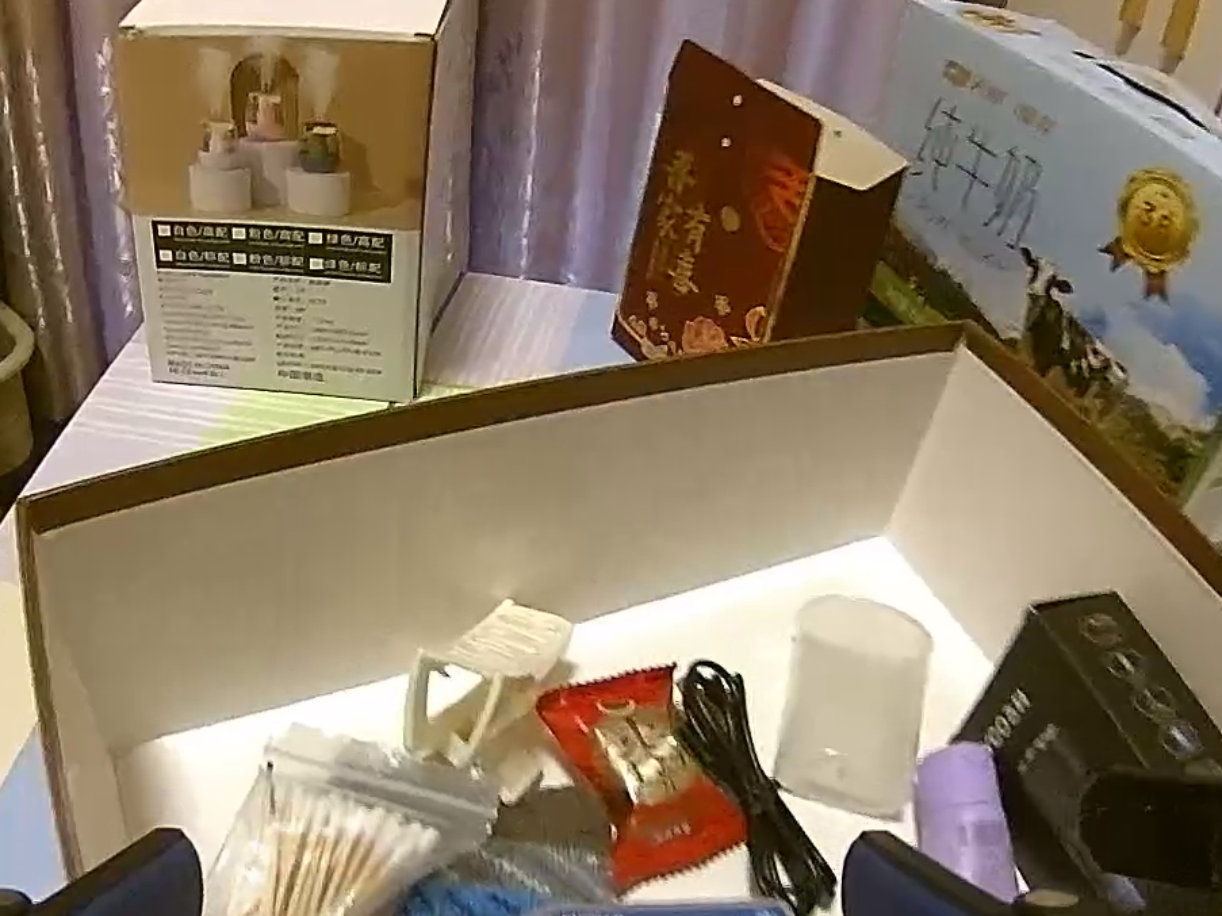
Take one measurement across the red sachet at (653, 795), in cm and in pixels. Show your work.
Physical size ≈ 6.9 cm
Edge pixels: (603, 679), (686, 869)
Size in pixels = √((686 - 603)² + (869 - 679)²) = 207 px
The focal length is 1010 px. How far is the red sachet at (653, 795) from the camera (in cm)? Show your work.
Depth = focal length · physical size / size in pixels = 1010 · 6.9 / 207 = 33.7 cm
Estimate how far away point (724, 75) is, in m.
0.388
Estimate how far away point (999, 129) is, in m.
0.430
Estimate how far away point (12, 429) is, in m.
1.372
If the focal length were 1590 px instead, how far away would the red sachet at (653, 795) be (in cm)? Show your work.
Depth = focal length · physical size / size in pixels = 1590 · 6.9 / 207 = 53.0 cm
